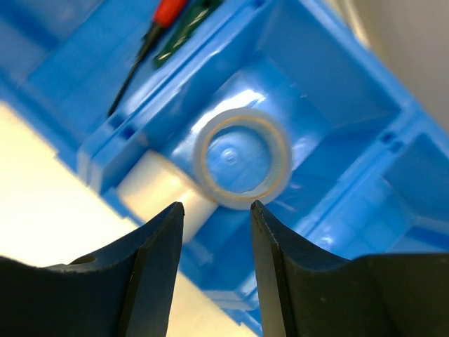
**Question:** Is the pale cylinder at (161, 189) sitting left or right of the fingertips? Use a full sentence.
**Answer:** With the gripper as reference, the pale cylinder at (161, 189) sits to the left.

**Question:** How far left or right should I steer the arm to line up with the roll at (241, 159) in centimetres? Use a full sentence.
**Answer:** Measured sideways from the fingers, the position of the roll at (241, 159) is 2.3 cm right.

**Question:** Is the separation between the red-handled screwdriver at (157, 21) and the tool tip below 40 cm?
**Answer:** Yes

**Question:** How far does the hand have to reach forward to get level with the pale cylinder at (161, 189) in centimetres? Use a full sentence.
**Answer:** Moving straight along its axis, the tool tip reaches the level of the pale cylinder at (161, 189) after 5.2 cm.

